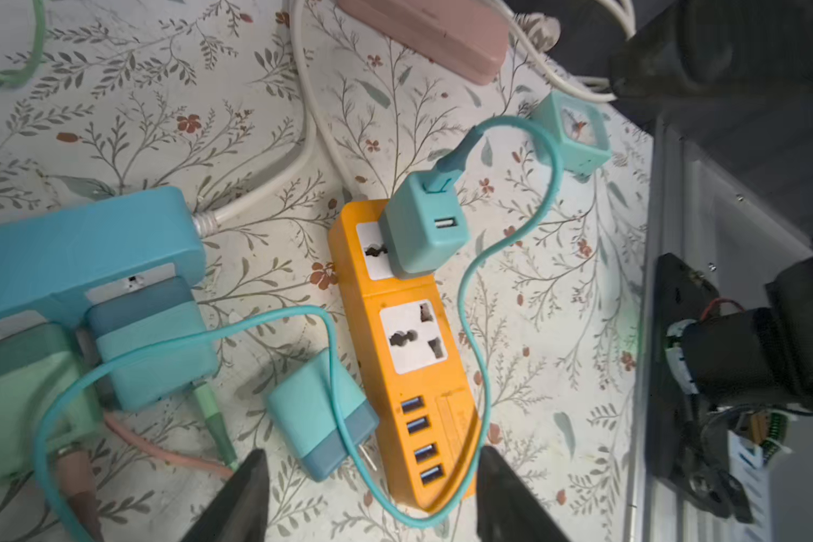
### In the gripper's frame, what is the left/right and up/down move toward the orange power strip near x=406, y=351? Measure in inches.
right by 0.8 in / down by 1.6 in

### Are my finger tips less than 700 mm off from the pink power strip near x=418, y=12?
yes

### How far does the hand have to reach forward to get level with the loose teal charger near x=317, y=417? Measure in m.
about 0.057 m

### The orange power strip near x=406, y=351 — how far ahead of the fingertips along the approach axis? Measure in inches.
about 3.6 in

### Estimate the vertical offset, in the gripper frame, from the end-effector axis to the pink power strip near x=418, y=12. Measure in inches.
up by 5.0 in

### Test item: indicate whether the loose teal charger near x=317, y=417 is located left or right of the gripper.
left

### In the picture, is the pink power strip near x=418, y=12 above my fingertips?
yes

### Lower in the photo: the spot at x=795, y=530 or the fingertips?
the spot at x=795, y=530

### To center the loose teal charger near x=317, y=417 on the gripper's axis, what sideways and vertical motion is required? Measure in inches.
left by 1.0 in / down by 1.9 in

